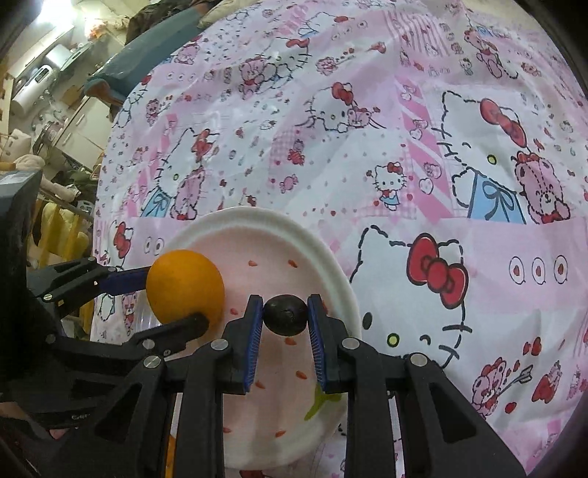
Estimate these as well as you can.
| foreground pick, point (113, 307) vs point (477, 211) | point (477, 211) |
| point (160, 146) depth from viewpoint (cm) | 27.3 |
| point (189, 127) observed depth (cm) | 26.6 |
